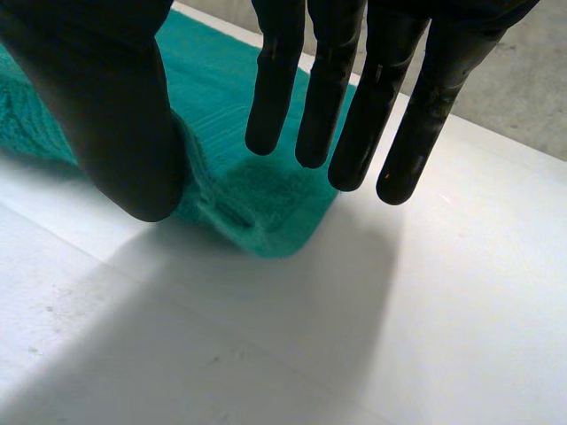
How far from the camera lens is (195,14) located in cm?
59.1

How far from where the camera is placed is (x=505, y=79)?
505 millimetres

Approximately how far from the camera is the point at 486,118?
537 millimetres

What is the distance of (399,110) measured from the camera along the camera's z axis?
19.84 inches

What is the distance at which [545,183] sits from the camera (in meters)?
0.433

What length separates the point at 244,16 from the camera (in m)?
0.595

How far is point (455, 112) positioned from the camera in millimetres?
547

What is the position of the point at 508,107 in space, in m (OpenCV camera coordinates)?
(0.343, -0.154, 0.521)

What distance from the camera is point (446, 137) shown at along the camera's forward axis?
44.5 centimetres

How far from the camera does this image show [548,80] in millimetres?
488
